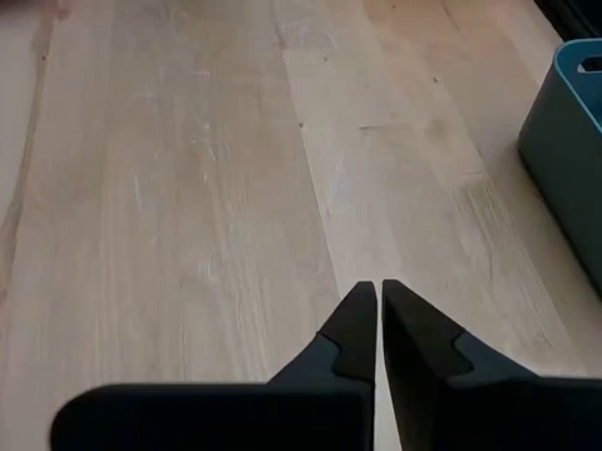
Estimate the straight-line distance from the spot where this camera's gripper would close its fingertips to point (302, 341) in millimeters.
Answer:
138

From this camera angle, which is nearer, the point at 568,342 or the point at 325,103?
the point at 568,342

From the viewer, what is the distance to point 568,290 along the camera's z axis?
0.858 feet

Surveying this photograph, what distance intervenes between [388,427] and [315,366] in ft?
0.599

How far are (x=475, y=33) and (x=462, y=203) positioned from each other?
8.72 inches

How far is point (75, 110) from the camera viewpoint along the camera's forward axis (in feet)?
1.028

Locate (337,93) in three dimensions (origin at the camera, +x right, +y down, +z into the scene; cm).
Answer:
(3.2, -11.2, 34.3)

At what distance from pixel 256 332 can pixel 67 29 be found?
1.021 feet

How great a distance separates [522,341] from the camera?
24.2cm

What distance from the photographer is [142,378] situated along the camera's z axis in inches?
8.73

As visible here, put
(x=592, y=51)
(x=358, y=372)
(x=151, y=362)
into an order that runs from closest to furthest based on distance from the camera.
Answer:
(x=358, y=372), (x=151, y=362), (x=592, y=51)

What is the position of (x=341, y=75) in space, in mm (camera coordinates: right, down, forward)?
(37, -132, 355)

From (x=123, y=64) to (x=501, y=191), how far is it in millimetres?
320

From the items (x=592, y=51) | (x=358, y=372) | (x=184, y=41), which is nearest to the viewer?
(x=358, y=372)

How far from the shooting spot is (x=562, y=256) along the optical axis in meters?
0.275

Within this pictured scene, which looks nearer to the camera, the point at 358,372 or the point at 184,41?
the point at 358,372

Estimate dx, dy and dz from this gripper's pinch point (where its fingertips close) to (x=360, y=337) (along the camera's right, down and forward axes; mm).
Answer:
(-9, 1, -37)

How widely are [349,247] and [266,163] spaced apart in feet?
0.290

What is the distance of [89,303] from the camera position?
24.1 centimetres

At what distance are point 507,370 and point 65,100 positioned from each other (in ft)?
1.150

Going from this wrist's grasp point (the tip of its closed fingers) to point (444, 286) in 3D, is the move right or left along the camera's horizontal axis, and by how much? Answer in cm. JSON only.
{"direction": "right", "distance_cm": 7.5}

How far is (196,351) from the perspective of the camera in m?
0.230

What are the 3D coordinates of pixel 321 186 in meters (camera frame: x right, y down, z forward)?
(0.016, -0.028, 0.293)

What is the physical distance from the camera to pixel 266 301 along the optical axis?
0.811 ft

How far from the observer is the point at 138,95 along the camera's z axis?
32.6 cm

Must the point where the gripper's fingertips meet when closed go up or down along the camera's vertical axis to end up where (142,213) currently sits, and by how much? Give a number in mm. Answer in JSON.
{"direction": "up", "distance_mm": 27}

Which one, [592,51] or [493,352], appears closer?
[493,352]
